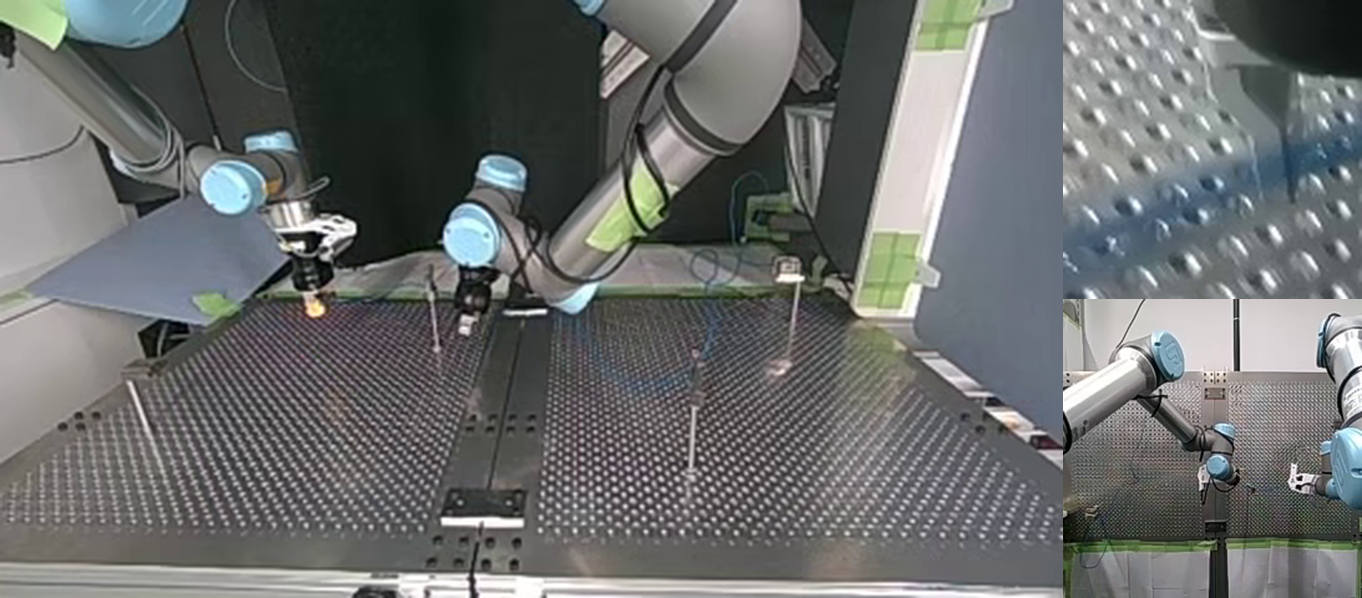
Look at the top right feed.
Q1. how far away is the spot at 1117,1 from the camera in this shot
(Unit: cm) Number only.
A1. 35.6

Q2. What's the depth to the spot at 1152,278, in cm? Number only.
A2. 22.0

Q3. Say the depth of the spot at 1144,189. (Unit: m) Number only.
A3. 0.250

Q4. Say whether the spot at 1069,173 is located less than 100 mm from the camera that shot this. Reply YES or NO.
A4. NO

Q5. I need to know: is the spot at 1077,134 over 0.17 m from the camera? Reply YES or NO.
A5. YES

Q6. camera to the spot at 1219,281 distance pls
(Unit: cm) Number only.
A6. 22.2

